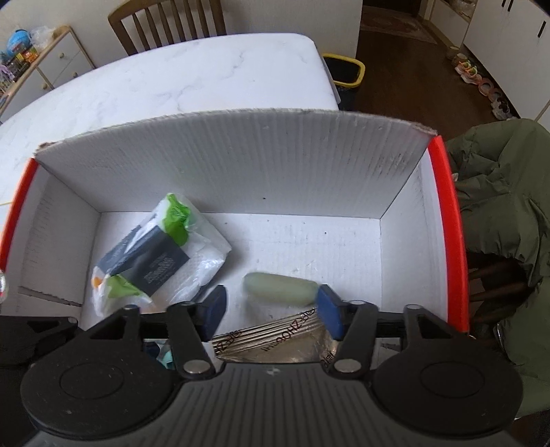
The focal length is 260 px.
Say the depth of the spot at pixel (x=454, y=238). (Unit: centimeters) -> 8.7 cm
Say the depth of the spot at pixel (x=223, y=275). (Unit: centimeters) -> 19.5 cm
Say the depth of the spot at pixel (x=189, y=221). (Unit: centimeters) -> 16.2 cm
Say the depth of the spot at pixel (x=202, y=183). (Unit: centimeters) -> 17.3 cm
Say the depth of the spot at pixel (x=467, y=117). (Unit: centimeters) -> 117.1 cm
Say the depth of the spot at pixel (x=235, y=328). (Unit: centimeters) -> 18.0 cm
